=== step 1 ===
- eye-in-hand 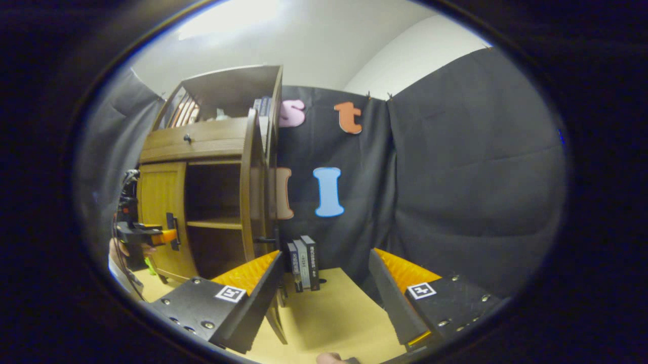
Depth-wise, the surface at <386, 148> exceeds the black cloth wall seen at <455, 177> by 15.8 inches.
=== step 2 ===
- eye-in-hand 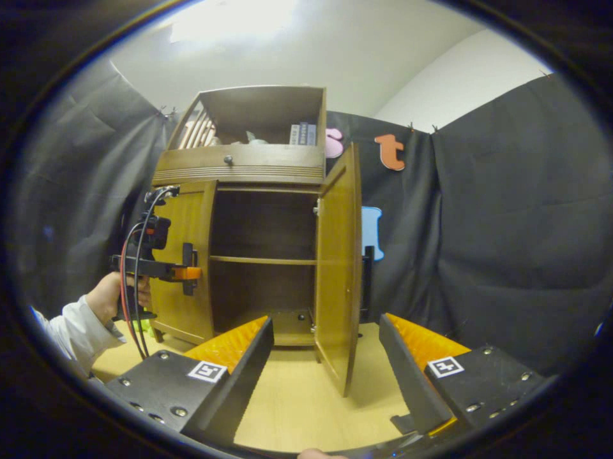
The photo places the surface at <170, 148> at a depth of 23.0 inches.
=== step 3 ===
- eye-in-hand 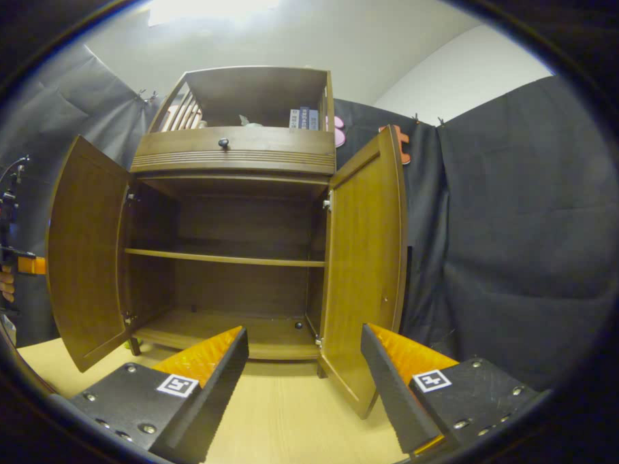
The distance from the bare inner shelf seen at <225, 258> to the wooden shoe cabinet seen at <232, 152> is 11.9 inches.
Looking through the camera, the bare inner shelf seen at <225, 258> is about 19.1 inches away.
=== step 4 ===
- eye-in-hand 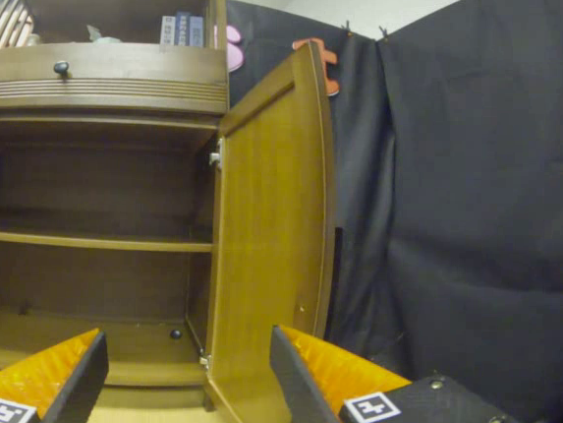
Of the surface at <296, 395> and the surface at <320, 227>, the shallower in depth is the surface at <296, 395>.
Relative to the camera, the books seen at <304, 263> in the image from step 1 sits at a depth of 23.5 inches.
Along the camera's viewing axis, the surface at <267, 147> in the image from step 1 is 19.0 inches out.
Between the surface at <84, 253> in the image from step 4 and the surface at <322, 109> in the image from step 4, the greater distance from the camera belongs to the surface at <84, 253> in the image from step 4.
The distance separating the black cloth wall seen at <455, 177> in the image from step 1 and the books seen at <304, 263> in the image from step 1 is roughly 33.5 inches.
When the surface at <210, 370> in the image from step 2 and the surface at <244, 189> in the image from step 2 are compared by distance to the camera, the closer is the surface at <210, 370> in the image from step 2.
